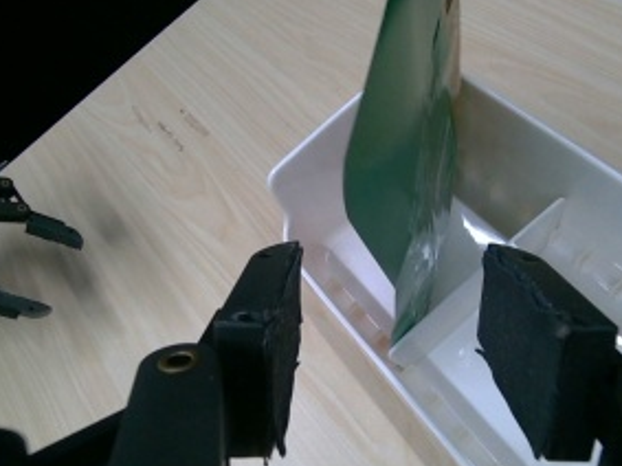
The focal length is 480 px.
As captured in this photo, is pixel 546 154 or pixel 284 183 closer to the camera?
pixel 546 154

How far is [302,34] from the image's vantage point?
45.7 centimetres

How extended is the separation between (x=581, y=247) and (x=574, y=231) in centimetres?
1.3

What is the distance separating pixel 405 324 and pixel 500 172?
0.417 ft

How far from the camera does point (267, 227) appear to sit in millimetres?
378

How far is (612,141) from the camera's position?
311 millimetres

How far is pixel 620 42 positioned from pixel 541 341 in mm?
364

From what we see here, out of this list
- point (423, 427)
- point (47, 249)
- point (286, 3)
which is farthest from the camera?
point (286, 3)

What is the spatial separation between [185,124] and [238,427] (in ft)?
1.378

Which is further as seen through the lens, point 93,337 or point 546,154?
point 93,337

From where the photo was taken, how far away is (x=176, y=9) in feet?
2.194

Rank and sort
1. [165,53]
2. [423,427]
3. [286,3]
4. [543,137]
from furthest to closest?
[165,53], [286,3], [423,427], [543,137]

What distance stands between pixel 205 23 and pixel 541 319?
20.49 inches

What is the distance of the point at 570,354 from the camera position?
0.067 metres

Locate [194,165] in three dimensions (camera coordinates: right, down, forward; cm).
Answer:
(-10.2, -5.9, 43.3)

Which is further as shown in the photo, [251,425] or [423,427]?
[423,427]

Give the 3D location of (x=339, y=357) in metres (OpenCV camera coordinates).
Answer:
(0.019, 0.083, 0.316)

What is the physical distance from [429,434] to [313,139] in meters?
0.187

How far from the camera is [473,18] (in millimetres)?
395

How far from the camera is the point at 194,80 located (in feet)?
1.579

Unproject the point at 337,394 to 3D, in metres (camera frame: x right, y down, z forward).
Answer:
(0.017, 0.105, 0.306)

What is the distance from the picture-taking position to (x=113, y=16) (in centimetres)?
63.0

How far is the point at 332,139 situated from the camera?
0.945 ft
